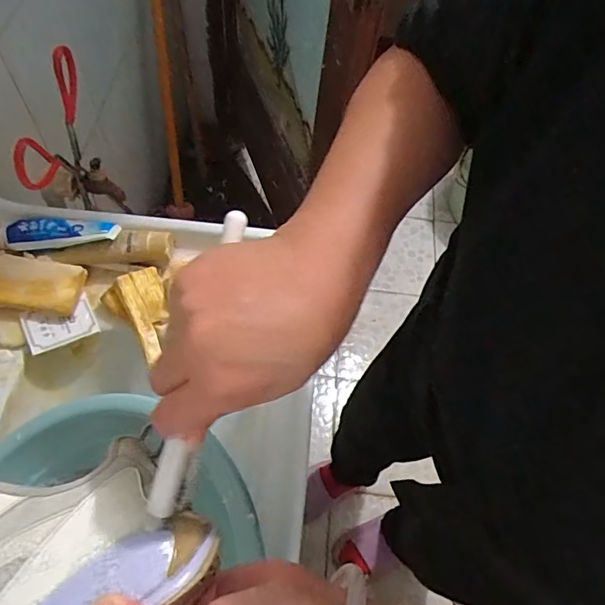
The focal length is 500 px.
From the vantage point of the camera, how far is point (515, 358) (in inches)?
21.42

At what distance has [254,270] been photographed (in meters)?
0.243

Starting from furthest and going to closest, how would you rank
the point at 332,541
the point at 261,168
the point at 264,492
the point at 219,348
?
the point at 261,168 > the point at 332,541 > the point at 264,492 > the point at 219,348

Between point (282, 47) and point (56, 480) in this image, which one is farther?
point (282, 47)

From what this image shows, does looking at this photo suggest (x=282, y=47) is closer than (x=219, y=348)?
No

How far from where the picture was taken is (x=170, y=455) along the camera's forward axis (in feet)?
0.841

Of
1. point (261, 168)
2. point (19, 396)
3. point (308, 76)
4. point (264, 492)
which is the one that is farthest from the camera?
point (261, 168)

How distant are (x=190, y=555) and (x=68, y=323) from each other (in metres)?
0.431

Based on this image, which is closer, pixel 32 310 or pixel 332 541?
pixel 32 310

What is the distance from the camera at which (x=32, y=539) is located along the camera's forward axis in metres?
0.240

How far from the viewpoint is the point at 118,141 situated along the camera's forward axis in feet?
3.635

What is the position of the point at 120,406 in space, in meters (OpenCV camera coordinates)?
(-0.183, 0.104, 0.495)

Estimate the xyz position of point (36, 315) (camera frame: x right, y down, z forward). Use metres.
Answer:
(-0.323, 0.016, 0.593)

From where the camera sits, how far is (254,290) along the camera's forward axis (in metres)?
0.234

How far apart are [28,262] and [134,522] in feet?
1.451

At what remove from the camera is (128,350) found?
622 millimetres

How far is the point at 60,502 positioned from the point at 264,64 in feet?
3.579

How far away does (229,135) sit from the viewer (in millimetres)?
1878

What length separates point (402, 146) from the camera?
0.322 metres

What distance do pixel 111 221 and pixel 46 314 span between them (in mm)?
140

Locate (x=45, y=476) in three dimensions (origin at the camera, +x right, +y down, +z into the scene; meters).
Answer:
(-0.278, 0.187, 0.531)

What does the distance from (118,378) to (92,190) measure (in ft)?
0.880

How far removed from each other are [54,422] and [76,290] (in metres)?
0.171
